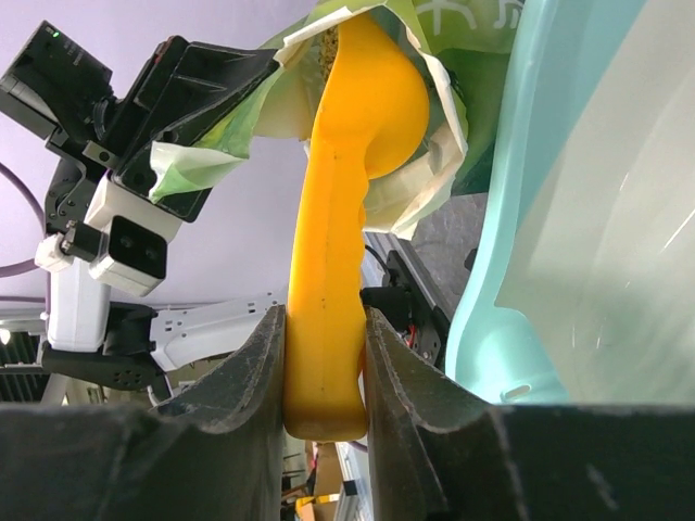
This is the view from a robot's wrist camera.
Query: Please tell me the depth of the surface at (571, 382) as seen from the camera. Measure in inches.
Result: 13.2 inches
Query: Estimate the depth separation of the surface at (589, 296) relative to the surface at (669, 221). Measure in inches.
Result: 1.8 inches
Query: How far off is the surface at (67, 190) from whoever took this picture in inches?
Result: 14.3 inches
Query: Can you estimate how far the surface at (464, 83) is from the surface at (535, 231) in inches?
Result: 3.9 inches
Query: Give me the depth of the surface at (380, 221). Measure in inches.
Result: 8.5 inches
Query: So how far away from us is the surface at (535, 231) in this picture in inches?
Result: 10.5 inches
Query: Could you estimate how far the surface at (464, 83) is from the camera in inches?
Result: 8.5 inches
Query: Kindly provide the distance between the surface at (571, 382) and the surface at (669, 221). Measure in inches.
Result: 5.1 inches
